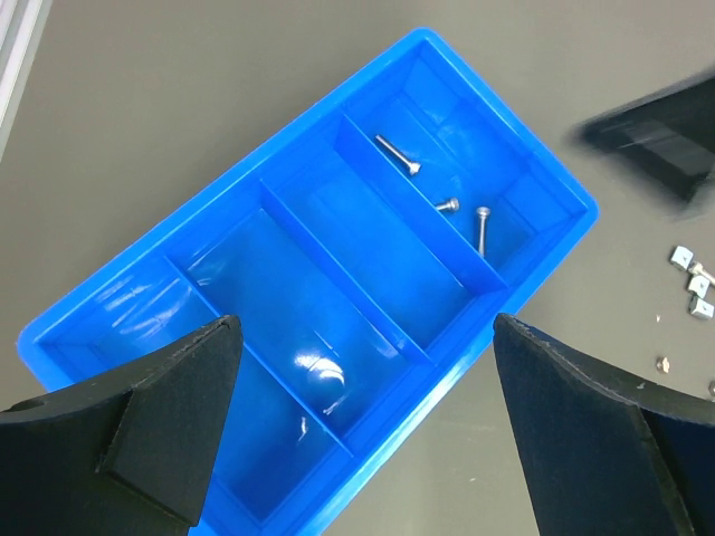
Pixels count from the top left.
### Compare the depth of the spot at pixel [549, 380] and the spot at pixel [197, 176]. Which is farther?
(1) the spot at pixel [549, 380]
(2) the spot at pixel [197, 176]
2

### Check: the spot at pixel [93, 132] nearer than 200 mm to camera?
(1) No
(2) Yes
1

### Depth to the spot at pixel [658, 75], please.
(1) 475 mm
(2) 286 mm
1

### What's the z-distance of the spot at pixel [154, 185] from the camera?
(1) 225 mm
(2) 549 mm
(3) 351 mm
3

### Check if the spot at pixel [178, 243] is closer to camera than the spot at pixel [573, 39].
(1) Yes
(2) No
1

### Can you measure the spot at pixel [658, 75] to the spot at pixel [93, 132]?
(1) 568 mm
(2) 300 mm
1

